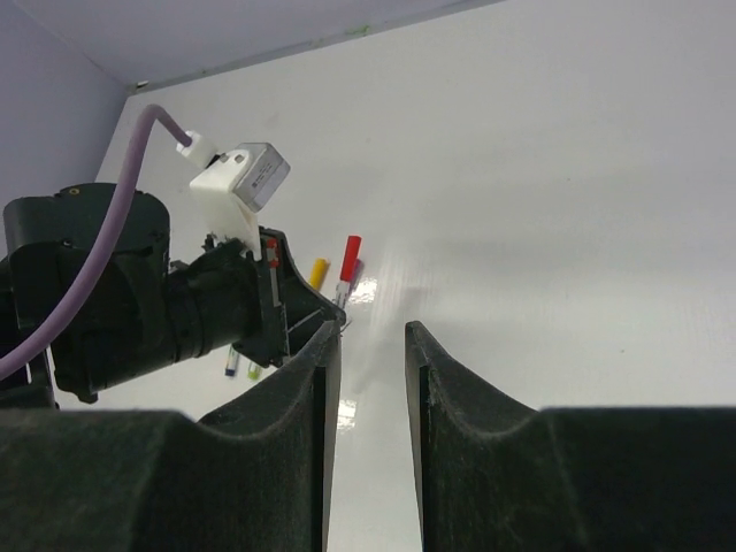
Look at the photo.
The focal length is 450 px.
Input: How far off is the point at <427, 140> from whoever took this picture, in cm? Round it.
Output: The depth is 50cm.
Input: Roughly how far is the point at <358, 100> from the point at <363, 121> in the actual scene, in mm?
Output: It's about 37mm.
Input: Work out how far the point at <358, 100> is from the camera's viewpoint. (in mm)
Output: Somewhere near 571mm.
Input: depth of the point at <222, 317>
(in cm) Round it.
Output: I'd say 29cm.
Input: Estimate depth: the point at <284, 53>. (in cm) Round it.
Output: It's roughly 69cm from the lens.
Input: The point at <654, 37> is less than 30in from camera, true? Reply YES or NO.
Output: YES
